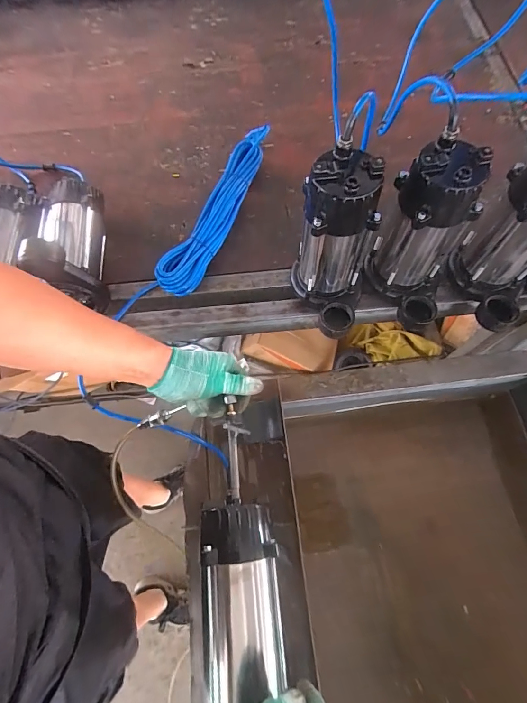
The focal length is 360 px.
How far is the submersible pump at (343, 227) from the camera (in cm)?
51.4
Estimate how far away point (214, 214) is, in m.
0.65
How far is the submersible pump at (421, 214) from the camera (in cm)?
51.5
